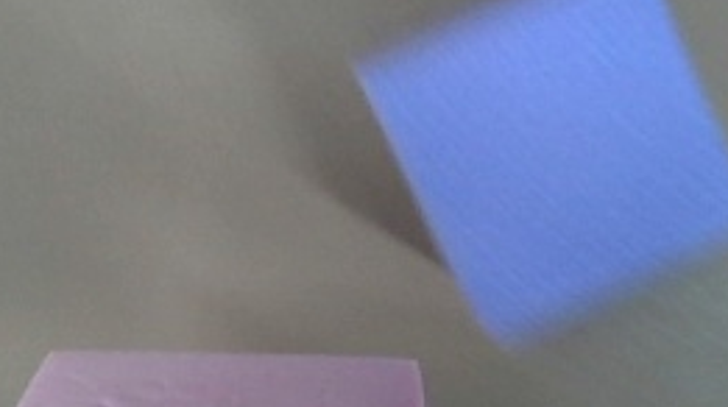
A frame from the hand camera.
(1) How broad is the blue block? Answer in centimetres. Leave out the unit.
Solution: 6.0
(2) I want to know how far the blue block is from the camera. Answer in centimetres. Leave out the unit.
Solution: 21.5
